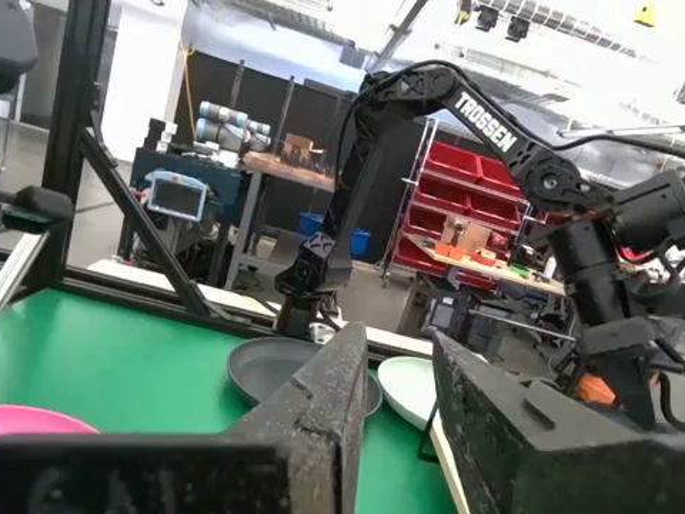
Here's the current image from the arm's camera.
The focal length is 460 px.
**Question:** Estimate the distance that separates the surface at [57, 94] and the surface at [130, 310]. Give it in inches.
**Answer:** Best guess: 11.4 inches.

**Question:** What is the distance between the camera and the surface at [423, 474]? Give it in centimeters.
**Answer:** Close to 46.2 centimeters.

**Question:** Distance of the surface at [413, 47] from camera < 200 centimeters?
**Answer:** No

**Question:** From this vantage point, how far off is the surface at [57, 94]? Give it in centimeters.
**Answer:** Depth: 57.4 centimeters.

